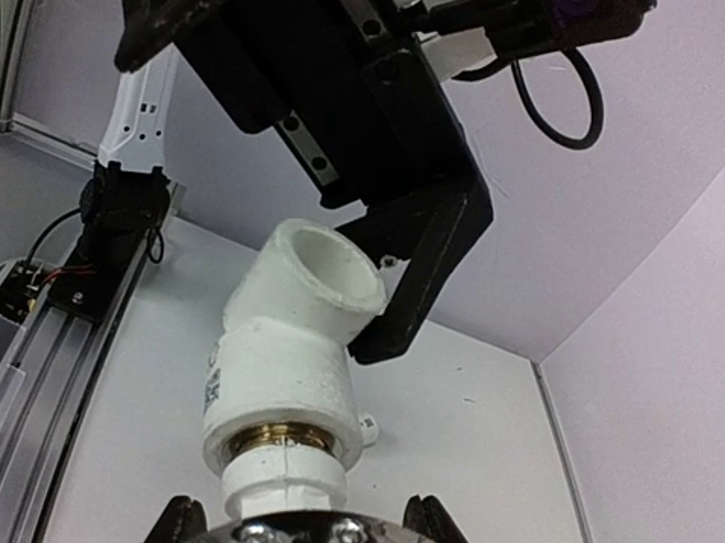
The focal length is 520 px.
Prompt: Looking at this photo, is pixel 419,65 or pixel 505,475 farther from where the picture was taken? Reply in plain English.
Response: Pixel 505,475 is the more distant one.

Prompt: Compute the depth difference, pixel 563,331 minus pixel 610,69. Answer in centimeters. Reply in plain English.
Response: Approximately 30.3 cm.

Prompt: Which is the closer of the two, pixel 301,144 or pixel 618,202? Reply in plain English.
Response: Pixel 301,144, by the look of it.

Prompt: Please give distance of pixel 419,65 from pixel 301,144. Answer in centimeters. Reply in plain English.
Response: It comes to 5.6 cm.

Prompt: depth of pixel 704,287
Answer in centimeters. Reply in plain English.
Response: Looks like 74.9 cm.

